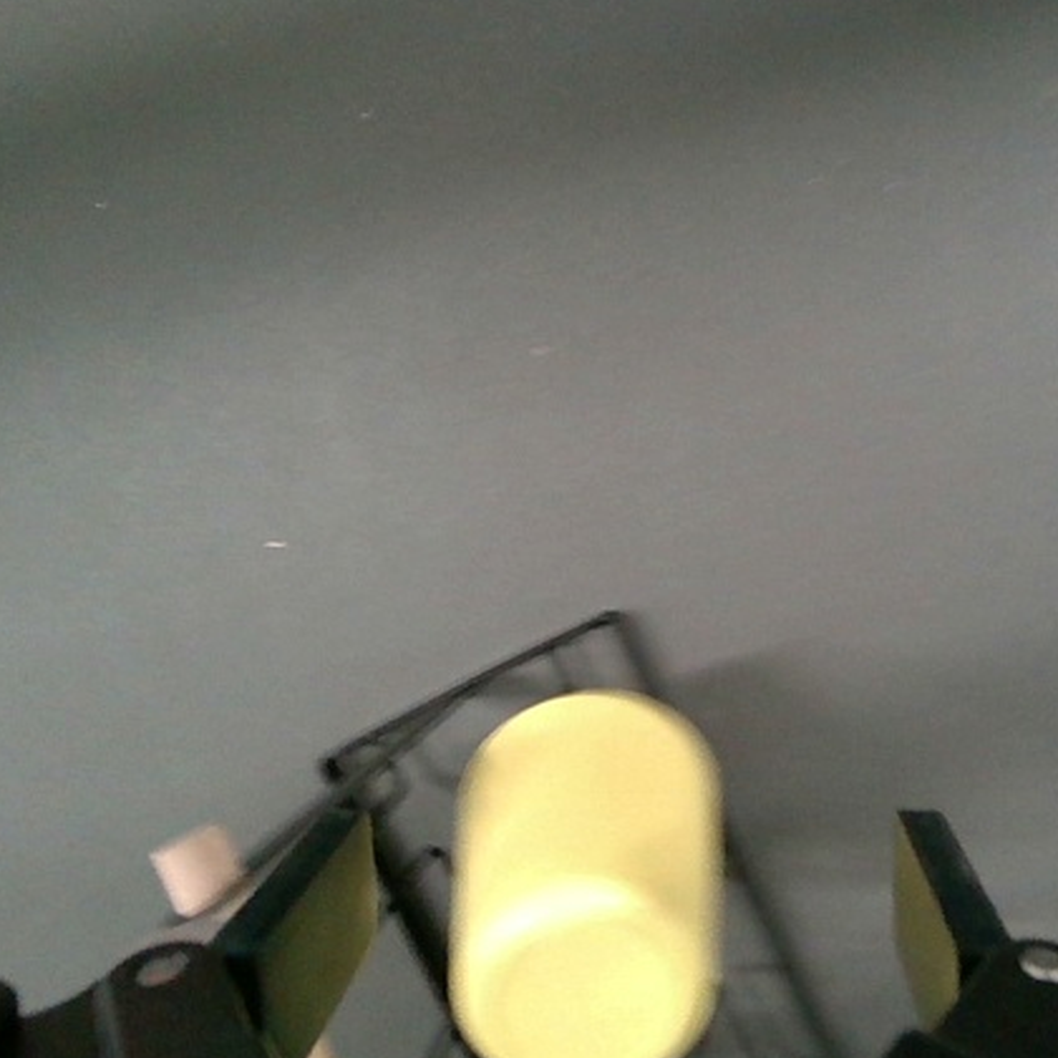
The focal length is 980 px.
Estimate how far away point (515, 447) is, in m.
0.370
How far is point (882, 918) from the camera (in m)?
0.371
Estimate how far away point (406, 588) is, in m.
0.379
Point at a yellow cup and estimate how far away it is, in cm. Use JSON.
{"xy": [588, 802], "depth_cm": 24.6}
